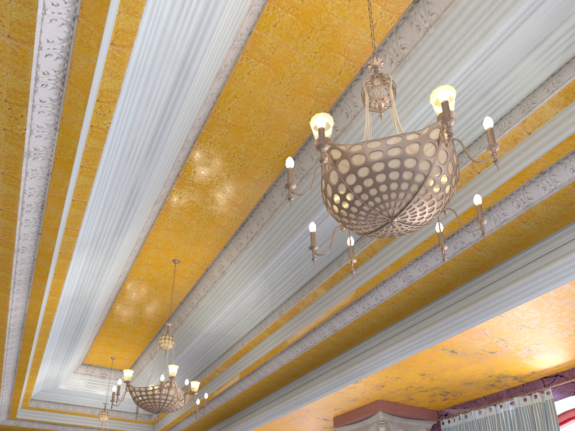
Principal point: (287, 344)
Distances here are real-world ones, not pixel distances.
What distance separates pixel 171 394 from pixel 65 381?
5354 mm

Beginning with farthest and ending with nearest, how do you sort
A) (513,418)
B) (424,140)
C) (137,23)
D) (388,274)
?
(513,418) → (388,274) → (137,23) → (424,140)

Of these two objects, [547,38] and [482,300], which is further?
[482,300]

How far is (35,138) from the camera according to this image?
122 inches

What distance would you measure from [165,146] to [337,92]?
4.97 ft

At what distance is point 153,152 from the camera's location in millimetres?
4021

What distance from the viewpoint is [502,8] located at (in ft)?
9.89

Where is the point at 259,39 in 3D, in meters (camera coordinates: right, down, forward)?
(-0.21, -2.31, 3.64)

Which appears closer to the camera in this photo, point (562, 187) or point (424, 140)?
point (424, 140)

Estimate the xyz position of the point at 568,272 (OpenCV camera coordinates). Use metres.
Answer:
(2.09, -0.54, 3.58)

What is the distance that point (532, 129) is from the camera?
3358 mm

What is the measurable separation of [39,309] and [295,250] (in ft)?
9.67

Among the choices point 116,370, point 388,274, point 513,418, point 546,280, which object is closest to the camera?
point 546,280

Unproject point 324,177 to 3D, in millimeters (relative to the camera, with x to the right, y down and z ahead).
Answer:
(182, -825, 2374)

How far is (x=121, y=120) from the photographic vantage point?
360 centimetres

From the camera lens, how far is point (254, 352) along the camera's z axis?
687 cm

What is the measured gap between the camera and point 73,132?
3.14m

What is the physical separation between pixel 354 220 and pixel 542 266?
2.10m

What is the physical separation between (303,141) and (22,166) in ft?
7.96

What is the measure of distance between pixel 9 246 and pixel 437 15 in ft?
12.4

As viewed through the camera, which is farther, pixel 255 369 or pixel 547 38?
pixel 255 369

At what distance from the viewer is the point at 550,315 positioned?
411 cm

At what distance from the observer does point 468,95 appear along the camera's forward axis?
11.5 ft
